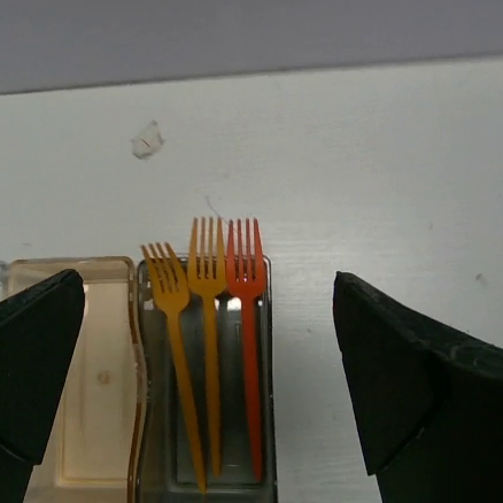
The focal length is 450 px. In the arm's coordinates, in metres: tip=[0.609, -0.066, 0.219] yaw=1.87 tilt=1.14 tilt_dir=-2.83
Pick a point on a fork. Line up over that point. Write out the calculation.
Fork: at (245, 264)
Spot straight below the gripper: (224, 313)
Gap right in the image ≈ 0.013 m
Gap up in the image ≈ 0.027 m
Image right, in the arm's axes = (cos(yaw), sin(yaw)) = (cos(1.87), sin(1.87)) = (-0.295, 0.956)
Image up, in the arm's axes = (-sin(yaw), cos(yaw)) = (-0.956, -0.295)
Move = gap right × image right + gap up × image up = 0.013 × (-0.295, 0.956) + 0.027 × (-0.956, -0.295) = (-0.030, 0.004) m
Goal = tip + move = (0.609, -0.066) + (-0.030, 0.004) = (0.579, -0.062) m
Distance to move = √((-0.030)² + 0.004²) = 0.030 m
Already lined up (within 0.02 m)? 0.030 ≥ 0.02, so no
